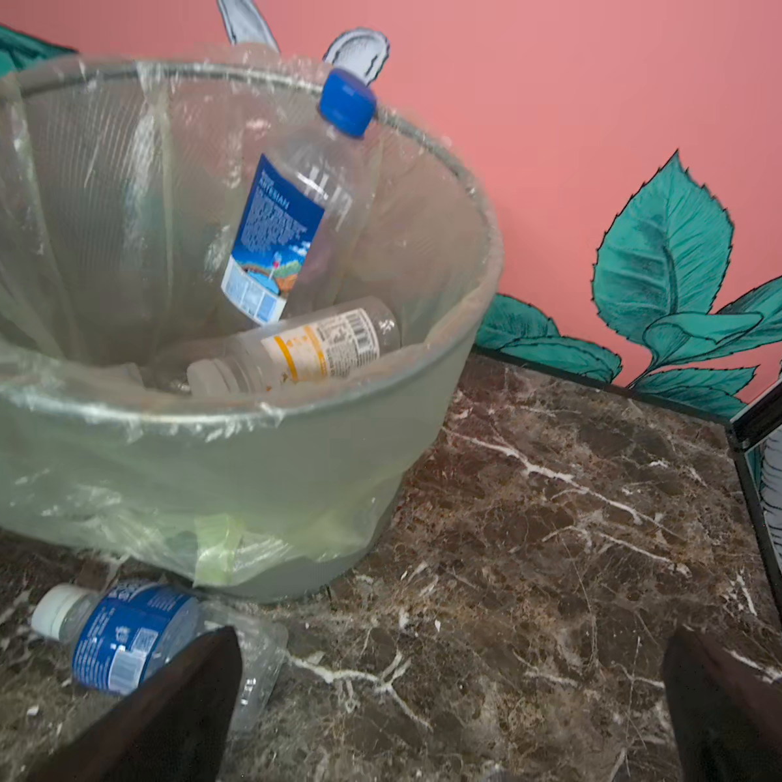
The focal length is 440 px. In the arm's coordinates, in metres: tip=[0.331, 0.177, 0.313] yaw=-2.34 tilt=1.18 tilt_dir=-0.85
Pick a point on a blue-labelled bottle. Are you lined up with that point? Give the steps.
Blue-labelled bottle: pixel (308, 199)
Where the gripper would land if lowered straight down: (370, 758)
Offset right in the image ≈ -0.079 m
Offset up in the image ≈ 0.250 m
Image right, in the arm's axes = (cos(yaw), sin(yaw)) = (cos(-2.34), sin(-2.34)) = (-0.696, -0.718)
Image up, in the arm's axes = (-sin(yaw), cos(yaw)) = (0.718, -0.696)
Move = offset right × image right + offset up × image up = -0.079 × (-0.696, -0.718) + 0.250 × (0.718, -0.696) = (0.234, -0.117) m
Goal = tip + move = (0.331, 0.177) + (0.234, -0.117) = (0.565, 0.060) m
Length of the move = √(0.234² + (-0.117)²) = 0.262 m
Lined up (within 0.02 m)? 0.262 ≥ 0.02, so no
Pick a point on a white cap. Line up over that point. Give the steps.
White cap: pixel (52, 609)
Where the gripper would land if lowered straight down: (370, 758)
Offset right in the image ≈ -0.222 m
Offset up in the image ≈ 0.071 m
Image right, in the arm's axes = (cos(yaw), sin(yaw)) = (cos(-2.34), sin(-2.34)) = (-0.696, -0.718)
Image up, in the arm's axes = (-sin(yaw), cos(yaw)) = (0.718, -0.696)
Move = offset right × image right + offset up × image up = -0.222 × (-0.696, -0.718) + 0.071 × (0.718, -0.696) = (0.205, 0.110) m
Goal = tip + move = (0.331, 0.177) + (0.205, 0.110) = (0.536, 0.287) m
Length of the move = √(0.205² + 0.110²) = 0.233 m
Already lined up (within 0.02 m)? 0.233 ≥ 0.02, so no
